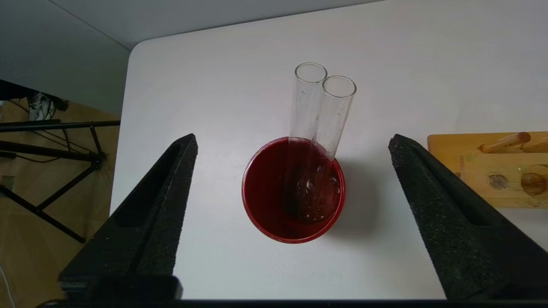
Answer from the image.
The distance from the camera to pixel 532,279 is 6.3 cm.
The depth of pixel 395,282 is 26.2 cm.
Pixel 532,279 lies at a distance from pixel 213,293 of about 31.2 cm.
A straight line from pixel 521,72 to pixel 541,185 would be 10.7 cm long.
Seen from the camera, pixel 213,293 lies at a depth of 31.5 cm.
